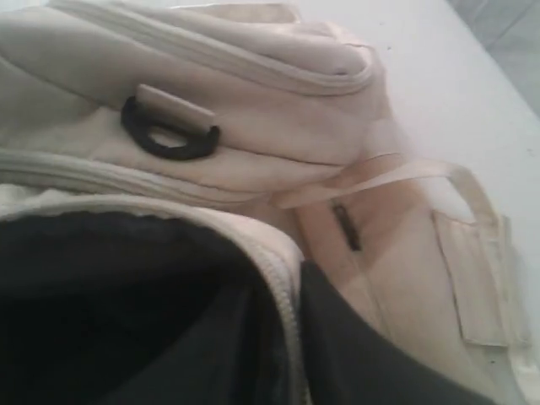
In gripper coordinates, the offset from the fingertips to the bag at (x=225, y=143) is 2.4 cm to the left, 1.6 cm up and 12.3 cm forward.
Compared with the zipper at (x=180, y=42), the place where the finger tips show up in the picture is lower.
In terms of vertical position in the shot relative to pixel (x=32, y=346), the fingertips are further up.
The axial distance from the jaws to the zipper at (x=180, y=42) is 11.7 cm.
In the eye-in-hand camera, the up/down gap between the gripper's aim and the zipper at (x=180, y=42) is 6.8 cm up.
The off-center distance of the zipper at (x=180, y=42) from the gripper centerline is 4.3 cm to the left.
